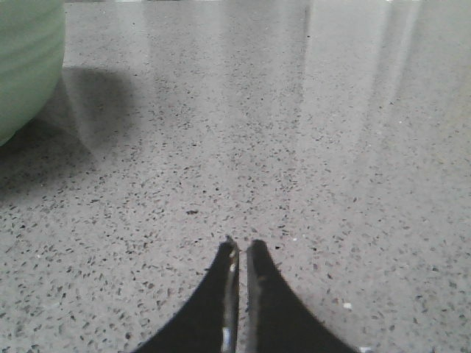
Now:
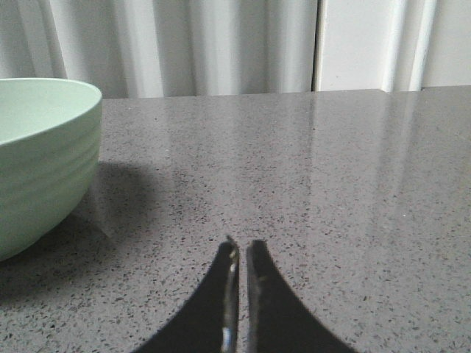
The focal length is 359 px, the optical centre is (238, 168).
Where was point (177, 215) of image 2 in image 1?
[158, 121]
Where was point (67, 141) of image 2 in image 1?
[20, 21]
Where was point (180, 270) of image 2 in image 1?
[161, 174]
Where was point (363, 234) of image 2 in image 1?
[356, 139]
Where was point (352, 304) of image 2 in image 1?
[341, 205]
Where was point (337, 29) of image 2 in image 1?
out of view
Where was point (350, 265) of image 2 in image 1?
[341, 169]
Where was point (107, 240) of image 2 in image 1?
[81, 144]
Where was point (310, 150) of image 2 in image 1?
[303, 57]
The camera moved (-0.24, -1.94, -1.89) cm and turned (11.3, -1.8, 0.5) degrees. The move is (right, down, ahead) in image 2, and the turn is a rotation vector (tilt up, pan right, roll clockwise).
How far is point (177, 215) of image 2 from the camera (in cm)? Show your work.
Same point in image 1: (158, 121)
Lens distortion: small
With the camera's turn undone = (158, 121) rotated by (-11.3, 1.8, -0.5) degrees = (170, 193)
Shift in y = 193 − 215 = -22 px
Pixels from centre = 193 − 168 = 25 px
Depth = (focal length × move down − pixels from centre × move ahead) / shift = (359 × (-1.94) − 25 × (-1.89)) / (-22) = (-696.46 − (-47.25)) / (-22) = -649.21 / (-22) = 29.5 cm
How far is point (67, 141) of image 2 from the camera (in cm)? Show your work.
Same point in image 1: (20, 21)
Lens distortion: small
With the camera's turn undone = (20, 21) rotated by (-11.3, 1.8, -0.5) degrees = (46, 102)
Shift in y = 102 − 141 = -39 px
Pixels from centre = 102 − 168 = -66 px
Depth = (focal length × move down − pixels from centre × move ahead) / shift = (359 × (-1.94) − (-66) × (-1.89)) / (-39) = (-696.46 − 124.74) / (-39) = -821.2 / (-39) = 21.1 cm
